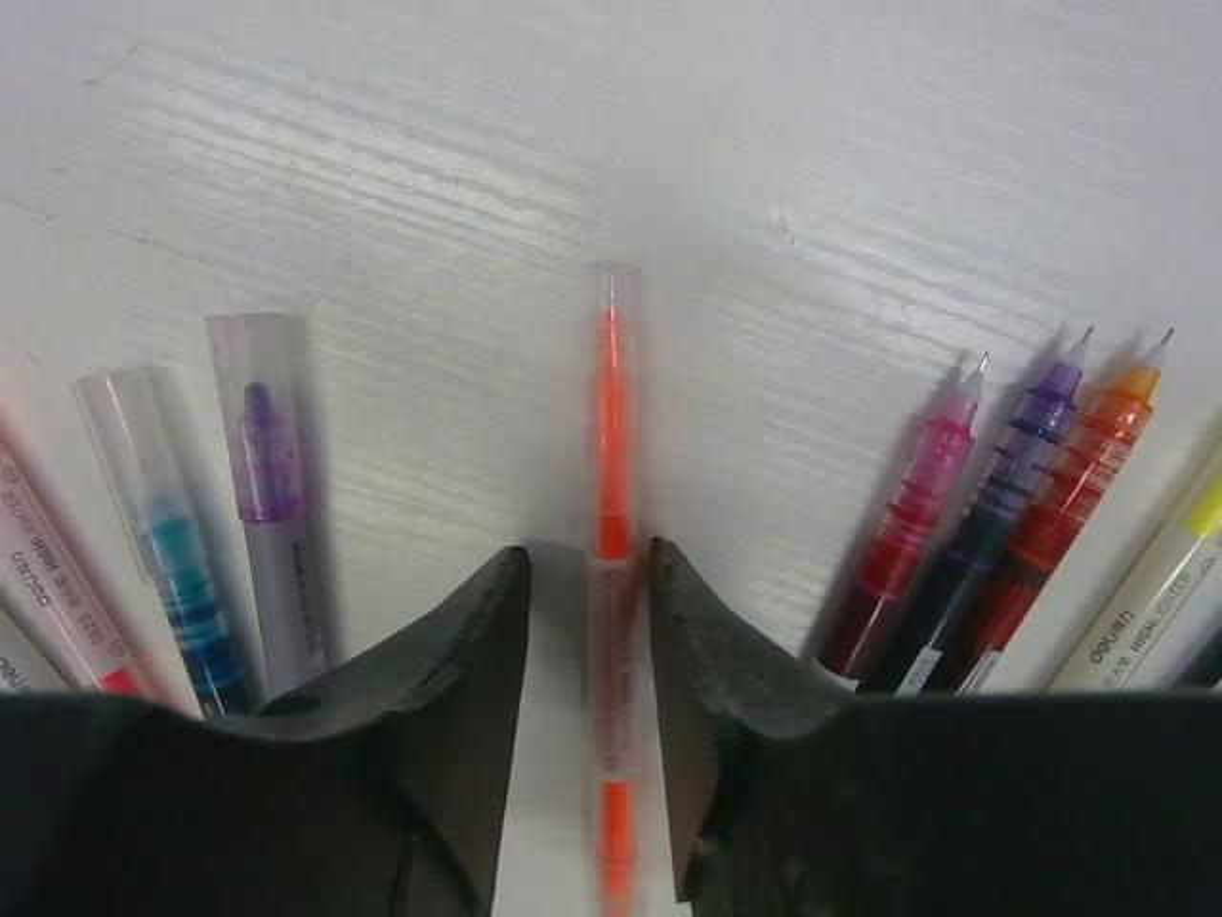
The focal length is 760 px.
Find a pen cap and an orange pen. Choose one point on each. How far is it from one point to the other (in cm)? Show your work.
Pen cap: at (252, 344), depth: about 13.8 cm
Orange pen: at (613, 558), depth: about 14.8 cm
Difference across the image: about 7.8 cm
Depth difference = 14.8 - 13.8 = 1.0 cm
Straight-line distance = sqrt(difference across the image^2 + depth difference^2) = sqrt(7.8^2 + 1.0^2) = 7.9 cm
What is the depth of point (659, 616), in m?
0.12
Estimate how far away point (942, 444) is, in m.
0.14
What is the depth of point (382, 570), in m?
0.15
